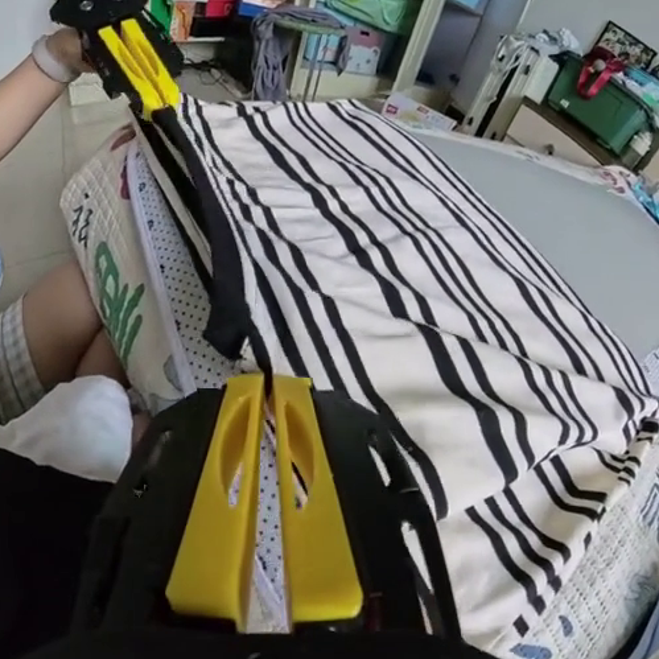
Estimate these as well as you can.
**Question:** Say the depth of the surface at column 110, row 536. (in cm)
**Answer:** I'd estimate 5.7 centimeters.

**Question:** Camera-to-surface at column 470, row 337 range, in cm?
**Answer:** It's 31.3 centimeters away.

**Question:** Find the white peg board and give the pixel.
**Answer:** I can't spot any white peg board.

